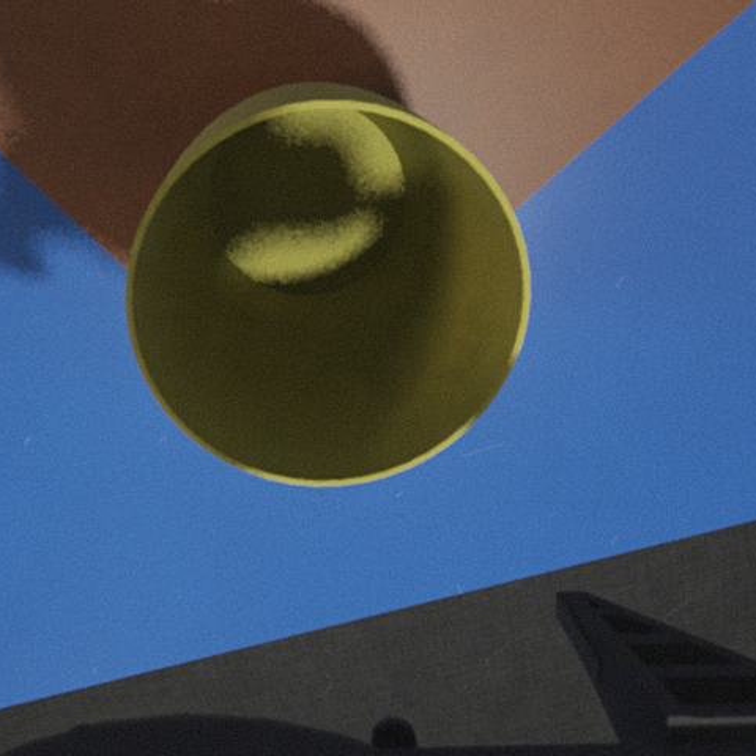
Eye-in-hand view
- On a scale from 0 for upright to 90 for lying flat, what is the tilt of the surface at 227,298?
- approximately 9 degrees
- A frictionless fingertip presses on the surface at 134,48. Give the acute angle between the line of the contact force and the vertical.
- approximately 0 degrees
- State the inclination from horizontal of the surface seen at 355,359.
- approximately 85 degrees
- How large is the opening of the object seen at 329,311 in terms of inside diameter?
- approximately 7.3 centimetres
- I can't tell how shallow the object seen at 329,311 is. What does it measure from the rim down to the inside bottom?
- approximately 9.5 centimetres
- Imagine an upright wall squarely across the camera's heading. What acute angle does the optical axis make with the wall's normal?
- approximately 65 degrees
